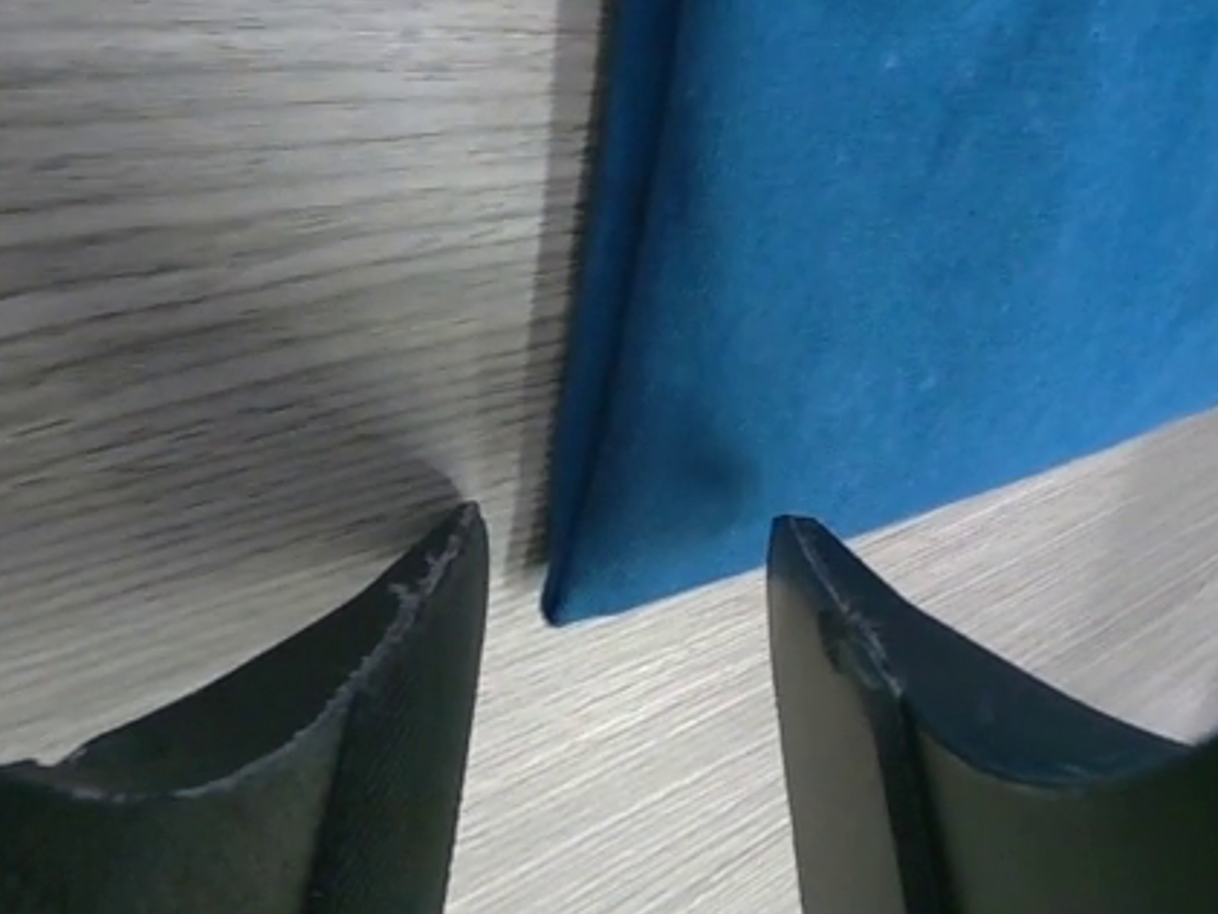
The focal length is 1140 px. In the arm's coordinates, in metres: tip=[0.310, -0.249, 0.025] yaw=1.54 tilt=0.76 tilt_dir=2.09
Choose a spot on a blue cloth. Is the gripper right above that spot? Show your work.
Blue cloth: pixel (1037, 1)
Going straight down, the gripper lands at: (596, 504)
Gap right in the image ≈ 0.077 m
Gap up in the image ≈ 0.058 m
Image right, in the arm's axes = (cos(yaw), sin(yaw)) = (cos(1.54), sin(1.54)) = (0.031, 1.000)
Image up, in the arm's axes = (-sin(yaw), cos(yaw)) = (-1.000, 0.031)
Move = gap right · image right + gap up · image up = 0.077 · (0.031, 1.000) + 0.058 · (-1.000, 0.031) = (-0.056, 0.079) m
New position = tip + move = (0.310, -0.249) + (-0.056, 0.079) = (0.254, -0.170) m
Length of the move = √((-0.056)² + 0.079²) = 0.097 m
Lined up (within 0.02 m)? 0.097 ≥ 0.02, so no
